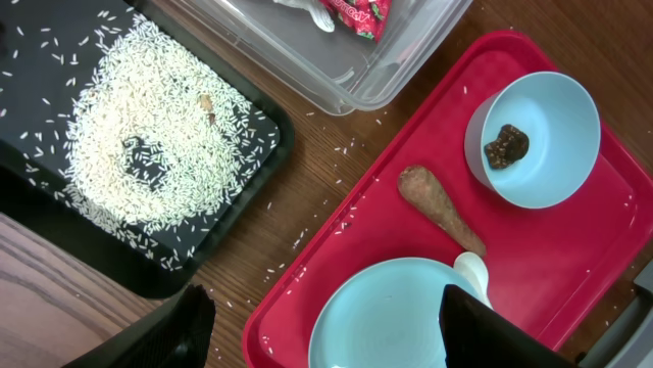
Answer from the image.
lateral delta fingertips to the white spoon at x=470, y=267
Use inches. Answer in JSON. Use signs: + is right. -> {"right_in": 5.7}
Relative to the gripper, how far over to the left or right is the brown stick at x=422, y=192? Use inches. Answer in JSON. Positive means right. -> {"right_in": 3.4}
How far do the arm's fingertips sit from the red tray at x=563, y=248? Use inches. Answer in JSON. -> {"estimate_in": 14.9}
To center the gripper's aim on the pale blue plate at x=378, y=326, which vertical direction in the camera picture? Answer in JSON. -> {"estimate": "down"}
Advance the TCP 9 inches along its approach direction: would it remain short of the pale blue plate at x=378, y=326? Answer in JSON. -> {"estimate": false}
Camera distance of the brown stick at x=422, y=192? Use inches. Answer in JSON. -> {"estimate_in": 11.6}
